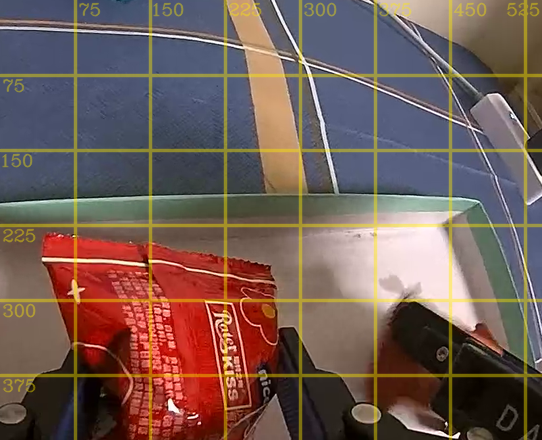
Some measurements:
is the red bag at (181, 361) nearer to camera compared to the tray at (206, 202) yes
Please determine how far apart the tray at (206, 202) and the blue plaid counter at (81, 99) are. 94 mm
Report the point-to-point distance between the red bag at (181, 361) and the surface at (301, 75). 227 mm
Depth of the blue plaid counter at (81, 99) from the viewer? 184 mm
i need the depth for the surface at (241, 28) 269 mm
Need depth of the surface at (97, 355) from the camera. 80 mm
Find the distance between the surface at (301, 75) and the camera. 266 mm
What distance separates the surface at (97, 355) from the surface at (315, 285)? 125 mm
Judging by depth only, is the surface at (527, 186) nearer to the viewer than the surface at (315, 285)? no
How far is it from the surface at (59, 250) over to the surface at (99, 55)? 165 mm
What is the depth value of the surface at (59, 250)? 83 mm
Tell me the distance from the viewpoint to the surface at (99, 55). 203 mm
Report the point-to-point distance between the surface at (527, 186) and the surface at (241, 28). 311 mm
